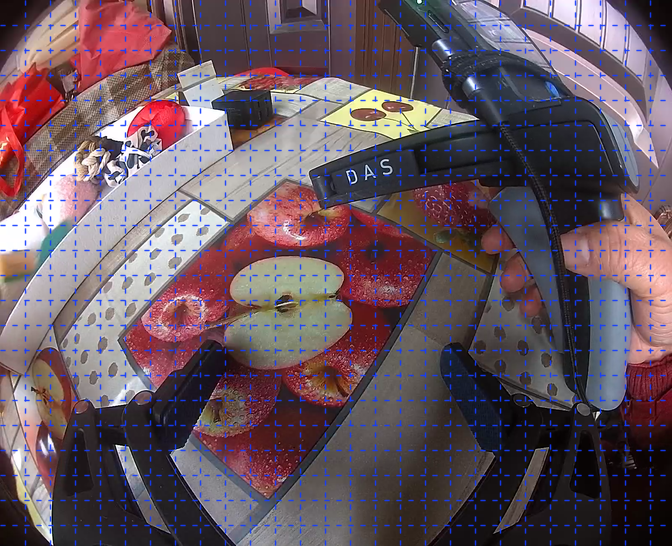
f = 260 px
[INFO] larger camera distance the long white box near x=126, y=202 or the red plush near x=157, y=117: red plush
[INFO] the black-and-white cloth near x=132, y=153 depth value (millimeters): 151
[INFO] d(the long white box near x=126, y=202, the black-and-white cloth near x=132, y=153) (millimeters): 53
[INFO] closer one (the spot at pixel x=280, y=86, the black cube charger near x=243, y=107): black cube charger near x=243, y=107
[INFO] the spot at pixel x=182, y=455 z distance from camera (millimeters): 81
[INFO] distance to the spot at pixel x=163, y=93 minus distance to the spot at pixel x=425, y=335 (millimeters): 273
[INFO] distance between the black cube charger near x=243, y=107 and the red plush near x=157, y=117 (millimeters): 94
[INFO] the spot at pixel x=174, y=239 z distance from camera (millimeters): 152
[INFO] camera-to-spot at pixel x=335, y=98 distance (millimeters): 279
